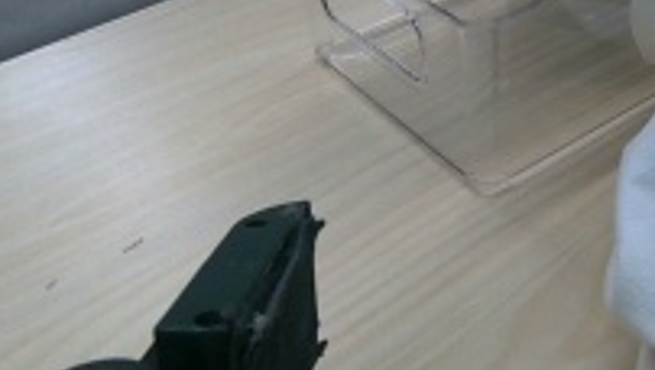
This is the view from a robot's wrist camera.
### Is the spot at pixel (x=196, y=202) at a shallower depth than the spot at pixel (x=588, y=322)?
nope

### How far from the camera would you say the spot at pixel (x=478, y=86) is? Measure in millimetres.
252

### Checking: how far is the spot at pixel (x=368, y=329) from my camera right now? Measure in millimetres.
241

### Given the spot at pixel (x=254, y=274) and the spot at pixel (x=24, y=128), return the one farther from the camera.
spot at pixel (x=24, y=128)

